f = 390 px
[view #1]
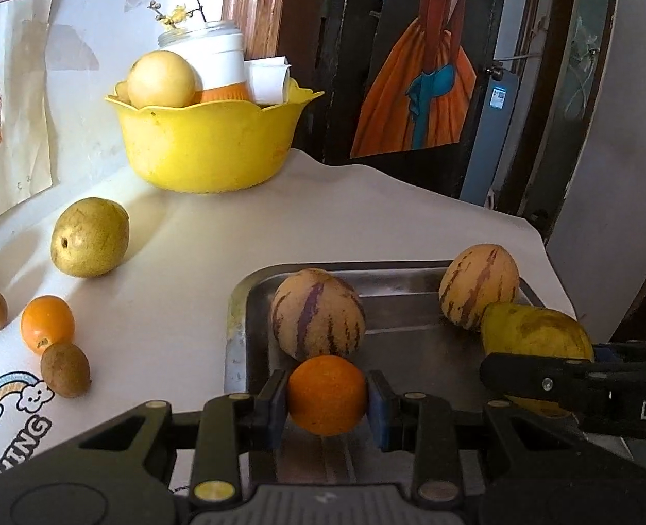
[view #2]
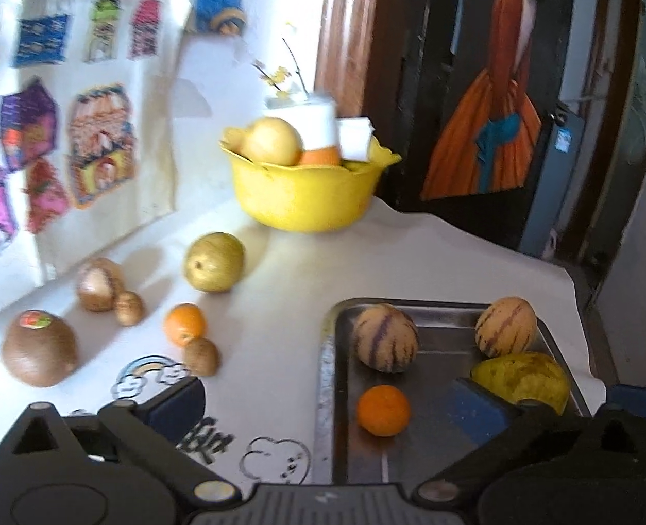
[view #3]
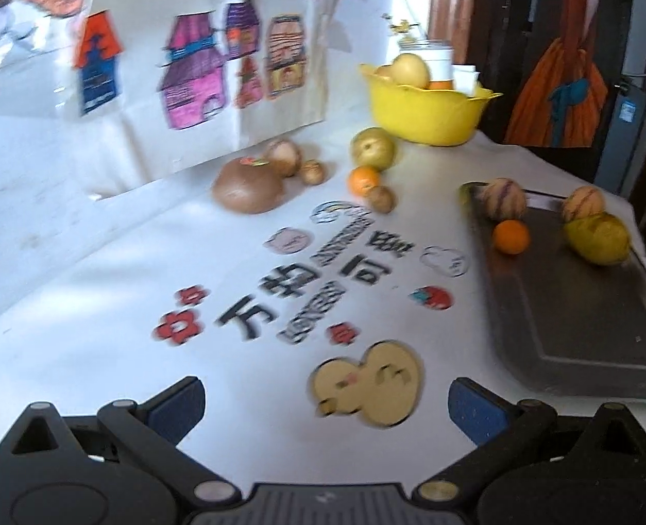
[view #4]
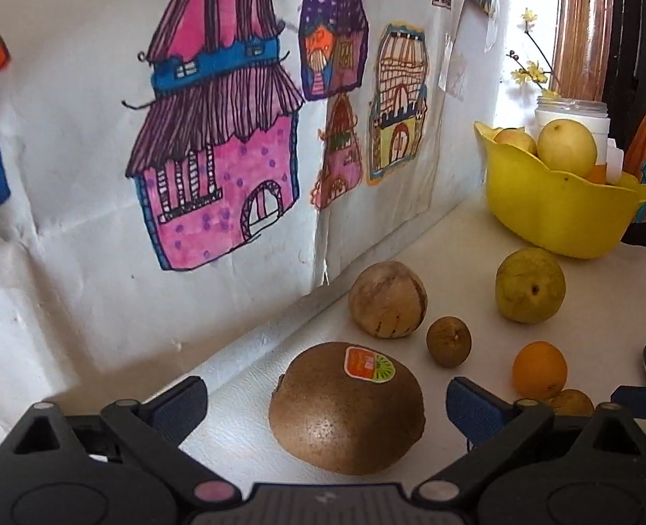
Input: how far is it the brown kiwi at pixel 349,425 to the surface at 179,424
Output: Roughly 5.8 cm.
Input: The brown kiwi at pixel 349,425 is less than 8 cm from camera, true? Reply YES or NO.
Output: NO.
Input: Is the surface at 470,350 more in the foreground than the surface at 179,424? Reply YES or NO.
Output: NO.
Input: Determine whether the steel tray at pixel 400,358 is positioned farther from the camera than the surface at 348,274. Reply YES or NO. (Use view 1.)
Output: NO.
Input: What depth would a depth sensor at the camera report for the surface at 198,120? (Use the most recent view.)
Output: Maybe 12.1 cm.
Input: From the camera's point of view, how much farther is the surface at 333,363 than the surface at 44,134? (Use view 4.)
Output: I'd say 5.4 cm.
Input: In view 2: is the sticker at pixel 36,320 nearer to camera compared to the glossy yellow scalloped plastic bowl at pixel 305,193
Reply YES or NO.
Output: YES.
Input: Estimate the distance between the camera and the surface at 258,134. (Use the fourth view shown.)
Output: Looks like 14.4 cm.
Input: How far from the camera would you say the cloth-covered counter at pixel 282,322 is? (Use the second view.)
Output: I'd say 31.5 cm.
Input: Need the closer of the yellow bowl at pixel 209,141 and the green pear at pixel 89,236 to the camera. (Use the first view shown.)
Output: The green pear is closer.
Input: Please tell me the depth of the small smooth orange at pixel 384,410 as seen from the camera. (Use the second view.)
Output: I'd say 21.9 cm.
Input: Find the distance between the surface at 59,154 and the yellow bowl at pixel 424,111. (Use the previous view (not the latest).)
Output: I get 43.7 cm.
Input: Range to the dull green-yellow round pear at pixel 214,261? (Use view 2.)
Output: About 31.0 cm from the camera.
